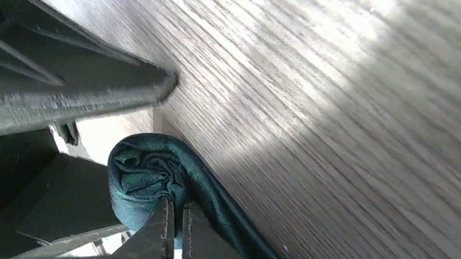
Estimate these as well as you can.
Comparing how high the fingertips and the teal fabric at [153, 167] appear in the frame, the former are lower.
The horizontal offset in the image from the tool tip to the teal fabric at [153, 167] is 1.2 cm left.
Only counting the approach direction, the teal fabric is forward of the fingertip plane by 0.7 cm.
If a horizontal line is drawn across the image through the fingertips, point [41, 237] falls below it.
